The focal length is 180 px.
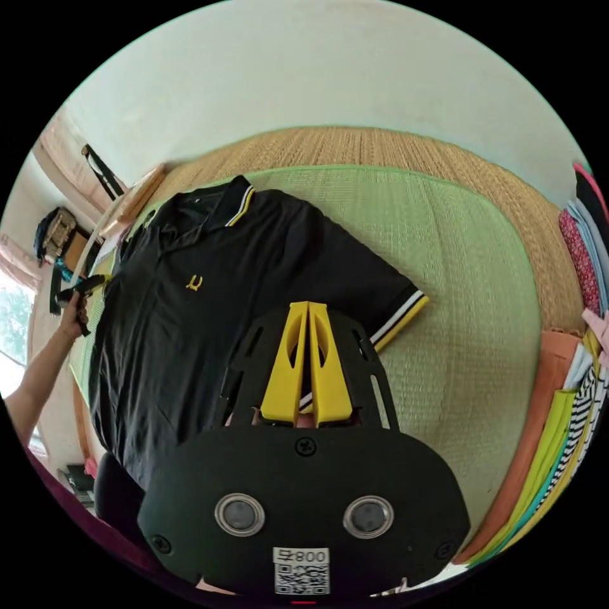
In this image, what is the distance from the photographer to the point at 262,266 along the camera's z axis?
0.753ft

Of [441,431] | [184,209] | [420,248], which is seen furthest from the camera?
[184,209]

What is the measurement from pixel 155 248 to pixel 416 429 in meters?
0.539

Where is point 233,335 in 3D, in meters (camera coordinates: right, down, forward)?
(-0.090, 0.032, 0.205)

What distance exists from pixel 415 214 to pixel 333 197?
13.5cm

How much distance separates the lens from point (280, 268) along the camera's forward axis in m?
0.223

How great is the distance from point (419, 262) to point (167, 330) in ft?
1.236

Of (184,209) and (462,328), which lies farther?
(184,209)

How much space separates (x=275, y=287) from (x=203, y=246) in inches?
6.61

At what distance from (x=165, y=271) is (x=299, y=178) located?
31.3cm

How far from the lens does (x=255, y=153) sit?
377 mm

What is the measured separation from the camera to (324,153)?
0.317 meters

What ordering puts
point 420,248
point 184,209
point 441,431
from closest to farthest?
1. point 441,431
2. point 420,248
3. point 184,209

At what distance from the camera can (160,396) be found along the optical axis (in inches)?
7.91

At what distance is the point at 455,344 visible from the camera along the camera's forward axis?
0.158 metres

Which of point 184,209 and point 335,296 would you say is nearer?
point 335,296

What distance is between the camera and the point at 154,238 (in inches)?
11.83

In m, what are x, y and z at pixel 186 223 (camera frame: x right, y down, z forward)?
(-0.261, -0.184, 0.306)

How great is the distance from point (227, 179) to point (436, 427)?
60.6 cm

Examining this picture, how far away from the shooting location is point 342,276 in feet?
0.645

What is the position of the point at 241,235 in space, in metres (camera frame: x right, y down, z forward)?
(-0.104, -0.116, 0.257)

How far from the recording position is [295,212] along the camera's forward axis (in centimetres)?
24.4
